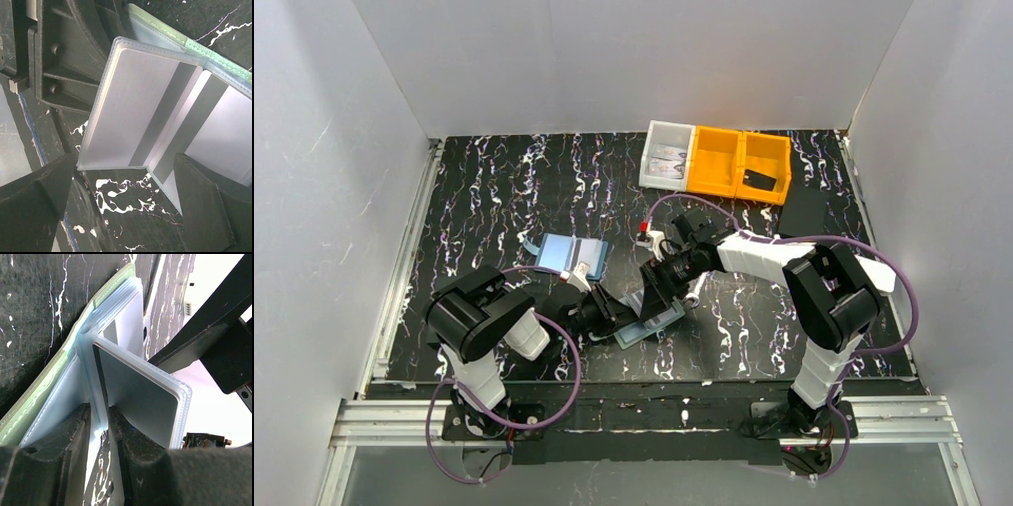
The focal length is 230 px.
Relative to my fingers, the green cover at [39, 393] is on my left.
